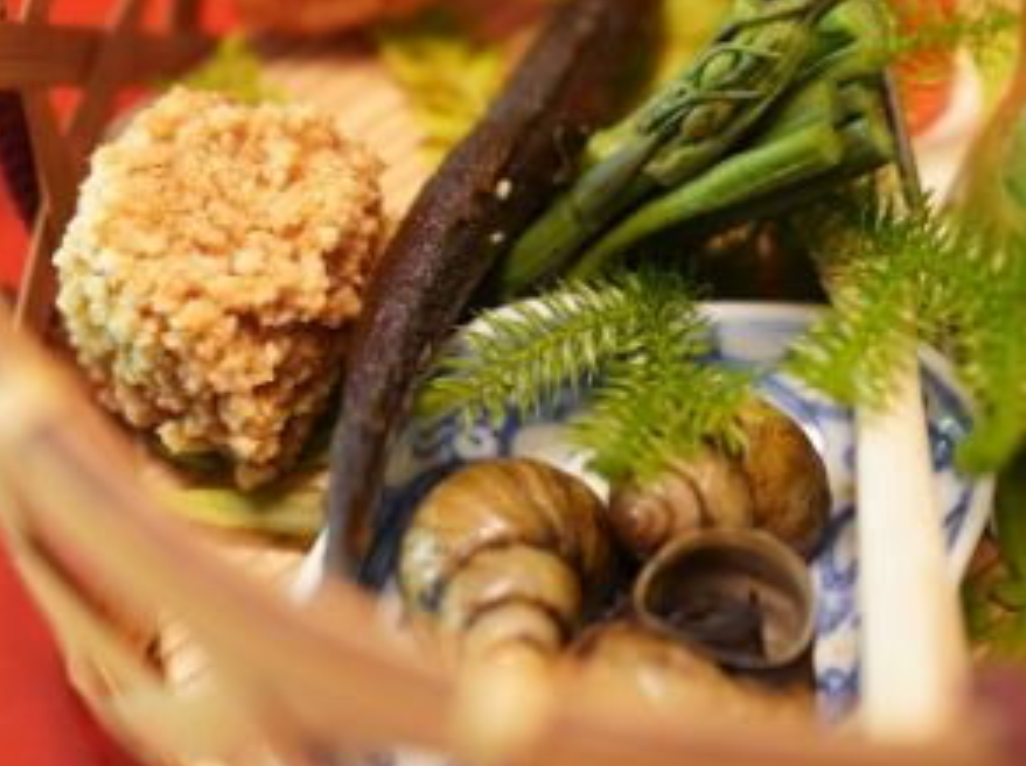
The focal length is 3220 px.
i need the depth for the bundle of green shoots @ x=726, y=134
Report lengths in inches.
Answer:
12 in
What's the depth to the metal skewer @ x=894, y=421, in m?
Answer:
0.28 m
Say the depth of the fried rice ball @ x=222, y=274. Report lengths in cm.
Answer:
29 cm
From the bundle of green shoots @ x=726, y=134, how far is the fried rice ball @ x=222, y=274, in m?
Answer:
0.05 m
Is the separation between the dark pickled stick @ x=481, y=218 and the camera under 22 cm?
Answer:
no
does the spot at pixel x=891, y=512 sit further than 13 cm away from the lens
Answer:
yes
